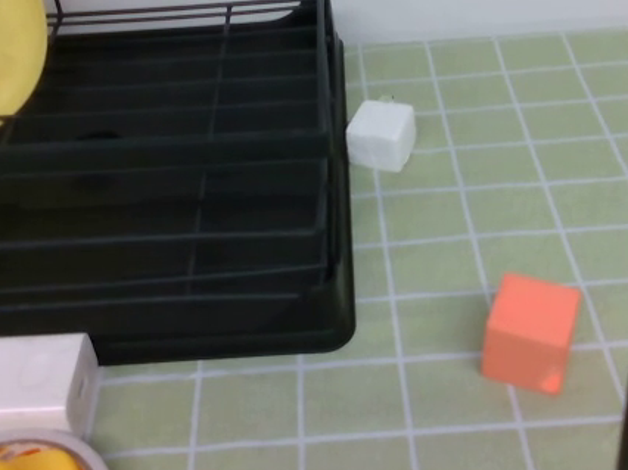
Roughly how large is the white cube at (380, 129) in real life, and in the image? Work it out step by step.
Physical span ~ 4.0 cm
Edge pixels: (378, 169), (383, 102)
Span in the image = sqrt((383 - 378)**2 + (169 - 102)**2) = 67 px
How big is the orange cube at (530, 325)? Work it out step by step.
Physical span ~ 4.9 cm
Edge pixels: (517, 385), (540, 280)
Span in the image = sqrt((540 - 517)**2 + (385 - 280)**2) = 107 px
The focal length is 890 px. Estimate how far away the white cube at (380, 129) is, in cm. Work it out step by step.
Depth = focal length * physical span / span in the image = 890 * 4.0 / 67 = 53.1 cm
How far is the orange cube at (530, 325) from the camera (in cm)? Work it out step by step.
Depth = focal length * physical span / span in the image = 890 * 4.9 / 107 = 40.8 cm
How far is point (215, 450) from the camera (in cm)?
39.1
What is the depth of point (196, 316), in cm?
41.5
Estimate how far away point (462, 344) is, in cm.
43.1
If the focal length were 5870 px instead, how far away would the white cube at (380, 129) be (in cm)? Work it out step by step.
Depth = focal length * physical span / span in the image = 5870 * 4.0 / 67 = 350.4 cm
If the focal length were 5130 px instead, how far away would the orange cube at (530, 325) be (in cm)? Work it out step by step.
Depth = focal length * physical span / span in the image = 5130 * 4.9 / 107 = 234.9 cm
